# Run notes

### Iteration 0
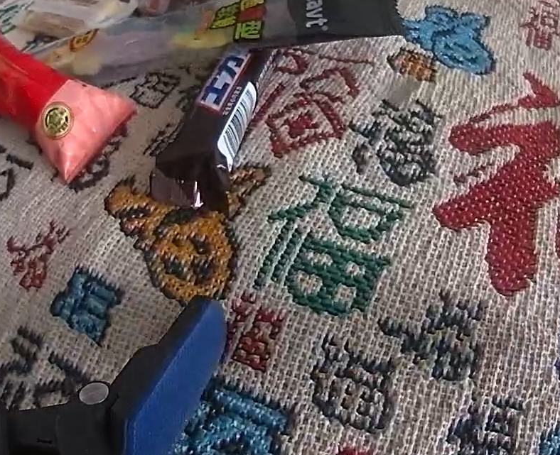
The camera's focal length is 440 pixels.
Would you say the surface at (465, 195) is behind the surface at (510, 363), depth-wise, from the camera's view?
Yes

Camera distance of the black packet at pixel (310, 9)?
15.4 cm


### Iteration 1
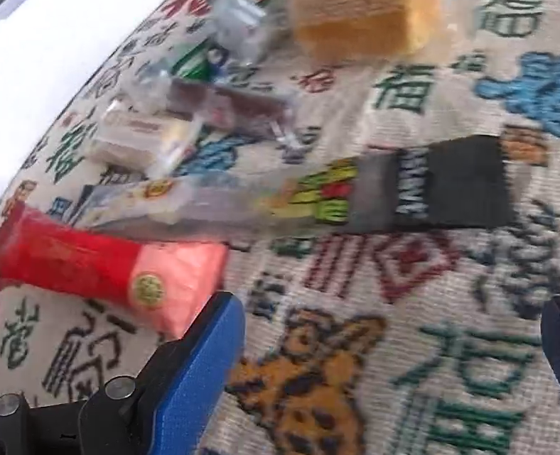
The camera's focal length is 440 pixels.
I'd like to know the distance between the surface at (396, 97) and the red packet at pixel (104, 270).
14.8 cm

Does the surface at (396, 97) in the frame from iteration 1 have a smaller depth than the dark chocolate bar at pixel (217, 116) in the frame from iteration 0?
No


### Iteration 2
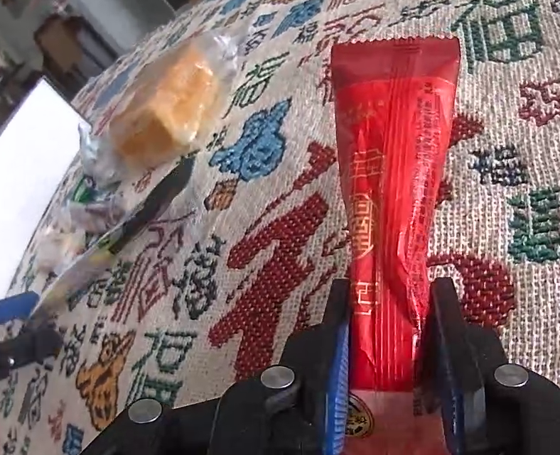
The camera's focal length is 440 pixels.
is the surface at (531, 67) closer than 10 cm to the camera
No

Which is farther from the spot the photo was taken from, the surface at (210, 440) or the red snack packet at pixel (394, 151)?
The red snack packet at pixel (394, 151)

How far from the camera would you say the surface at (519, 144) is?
13.2 cm


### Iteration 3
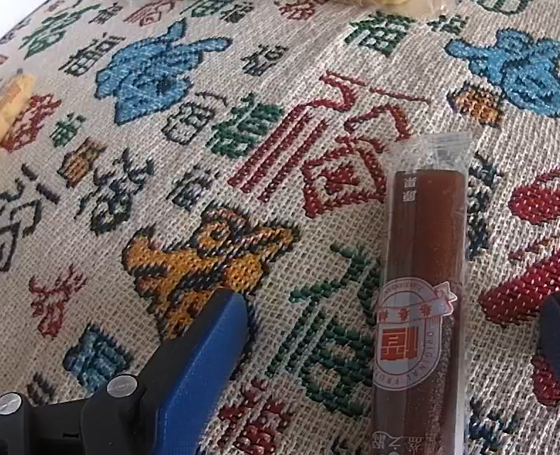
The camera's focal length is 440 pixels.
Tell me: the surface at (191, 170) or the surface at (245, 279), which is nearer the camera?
The surface at (245, 279)

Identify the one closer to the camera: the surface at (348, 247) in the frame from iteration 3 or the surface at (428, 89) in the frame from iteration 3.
The surface at (348, 247) in the frame from iteration 3

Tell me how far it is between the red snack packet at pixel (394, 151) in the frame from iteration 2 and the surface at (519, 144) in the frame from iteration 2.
6.2 cm

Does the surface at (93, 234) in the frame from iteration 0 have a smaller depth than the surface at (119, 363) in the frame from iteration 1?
Yes

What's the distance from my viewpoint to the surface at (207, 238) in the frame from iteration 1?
18.2 cm

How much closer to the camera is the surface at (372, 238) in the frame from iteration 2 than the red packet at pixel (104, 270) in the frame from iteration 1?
6.5 cm

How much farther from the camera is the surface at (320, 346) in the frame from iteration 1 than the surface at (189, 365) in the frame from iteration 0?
4.6 cm

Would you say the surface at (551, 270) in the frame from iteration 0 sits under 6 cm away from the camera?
No

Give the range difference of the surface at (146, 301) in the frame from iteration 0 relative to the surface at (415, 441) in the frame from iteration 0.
2.8 cm

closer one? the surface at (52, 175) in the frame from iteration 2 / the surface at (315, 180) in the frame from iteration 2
The surface at (315, 180) in the frame from iteration 2

